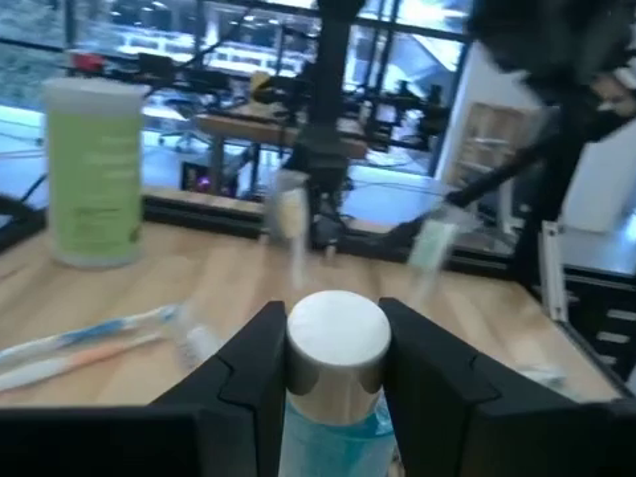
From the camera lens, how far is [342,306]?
96mm

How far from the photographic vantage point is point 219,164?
199.5 centimetres

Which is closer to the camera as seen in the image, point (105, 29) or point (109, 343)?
point (109, 343)

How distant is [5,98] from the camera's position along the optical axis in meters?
4.343

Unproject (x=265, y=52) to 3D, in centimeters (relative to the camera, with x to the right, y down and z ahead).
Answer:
(-50.7, -179.1, 411.3)

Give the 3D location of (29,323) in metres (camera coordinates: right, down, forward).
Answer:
(-0.278, 0.083, 0.396)

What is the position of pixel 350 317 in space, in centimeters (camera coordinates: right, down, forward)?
(0.7, 1.7, 9.4)

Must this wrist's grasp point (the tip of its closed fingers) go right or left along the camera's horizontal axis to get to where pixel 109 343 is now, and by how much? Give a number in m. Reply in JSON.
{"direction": "left", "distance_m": 0.197}

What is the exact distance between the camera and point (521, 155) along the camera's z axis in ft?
2.096

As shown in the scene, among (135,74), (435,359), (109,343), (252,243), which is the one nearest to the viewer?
(435,359)

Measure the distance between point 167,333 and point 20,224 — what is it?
30.8 cm

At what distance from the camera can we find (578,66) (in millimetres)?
262

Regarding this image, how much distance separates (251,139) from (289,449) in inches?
74.20

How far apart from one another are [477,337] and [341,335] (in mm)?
483

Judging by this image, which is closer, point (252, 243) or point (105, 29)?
point (252, 243)

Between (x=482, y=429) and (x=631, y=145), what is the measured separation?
4703mm

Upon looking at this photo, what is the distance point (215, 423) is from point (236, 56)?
4.523m

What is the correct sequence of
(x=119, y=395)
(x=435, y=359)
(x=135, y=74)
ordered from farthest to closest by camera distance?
(x=135, y=74)
(x=119, y=395)
(x=435, y=359)

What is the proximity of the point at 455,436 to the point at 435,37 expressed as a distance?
4.732 metres

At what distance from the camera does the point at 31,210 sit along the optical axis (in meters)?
0.564

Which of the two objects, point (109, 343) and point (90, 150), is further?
point (90, 150)

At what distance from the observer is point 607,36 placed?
10.39 inches

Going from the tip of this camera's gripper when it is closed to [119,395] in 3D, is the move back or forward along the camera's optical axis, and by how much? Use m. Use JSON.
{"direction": "forward", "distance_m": 0.227}

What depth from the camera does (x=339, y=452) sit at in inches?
3.81

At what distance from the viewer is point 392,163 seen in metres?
4.470

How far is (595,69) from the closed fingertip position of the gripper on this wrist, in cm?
26.2

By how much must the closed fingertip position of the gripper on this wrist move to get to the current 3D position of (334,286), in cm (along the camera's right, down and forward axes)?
(1.7, 4.5, 47.3)
